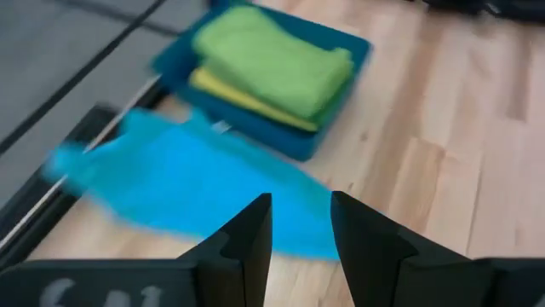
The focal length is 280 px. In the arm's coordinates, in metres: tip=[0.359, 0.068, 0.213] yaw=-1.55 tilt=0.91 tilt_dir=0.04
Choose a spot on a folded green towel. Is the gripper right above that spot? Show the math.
Folded green towel: at (274, 62)
Where the gripper would land: (291, 282)
Gap right in the image: about -0.016 m
Gap up in the image: about 0.253 m
Image right, in the arm's axes = (cos(yaw), sin(yaw)) = (cos(-1.55), sin(-1.55)) = (0.021, -1.000)
Image up, in the arm's axes = (-sin(yaw), cos(yaw)) = (1.000, 0.021)
Move = gap right * image right + gap up * image up = -0.016 * (0.021, -1.000) + 0.253 * (1.000, 0.021) = (0.253, 0.021) m
Target = tip + move = (0.359, 0.068) + (0.253, 0.021) = (0.612, 0.089) m
Length of the move = sqrt(0.253^2 + 0.021^2) = 0.254 m
Lined up (within 0.02 m)? 0.254 >= 0.02, so no
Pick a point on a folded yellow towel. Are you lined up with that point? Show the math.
Folded yellow towel: at (247, 97)
Where the gripper would land: (291, 282)
Gap right in the image: about -0.055 m
Gap up in the image: about 0.235 m
Image right, in the arm's axes = (cos(yaw), sin(yaw)) = (cos(-1.55), sin(-1.55)) = (0.021, -1.000)
Image up, in the arm's axes = (-sin(yaw), cos(yaw)) = (1.000, 0.021)
Move = gap right * image right + gap up * image up = -0.055 * (0.021, -1.000) + 0.235 * (1.000, 0.021) = (0.234, 0.060) m
Target = tip + move = (0.359, 0.068) + (0.234, 0.060) = (0.593, 0.128) m
Length of the move = sqrt(0.234^2 + 0.060^2) = 0.242 m
Lined up (within 0.02 m)? 0.242 >= 0.02, so no
